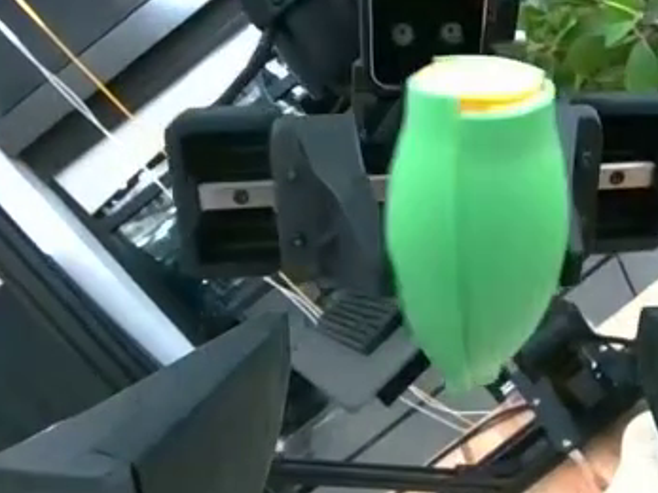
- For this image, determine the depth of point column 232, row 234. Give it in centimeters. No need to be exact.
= 24
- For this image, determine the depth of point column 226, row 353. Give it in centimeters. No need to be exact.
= 9
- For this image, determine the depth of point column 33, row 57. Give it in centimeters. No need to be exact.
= 320
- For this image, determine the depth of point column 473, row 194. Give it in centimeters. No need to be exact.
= 13
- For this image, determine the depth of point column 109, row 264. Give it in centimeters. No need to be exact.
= 339
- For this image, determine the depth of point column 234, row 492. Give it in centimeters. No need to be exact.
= 9
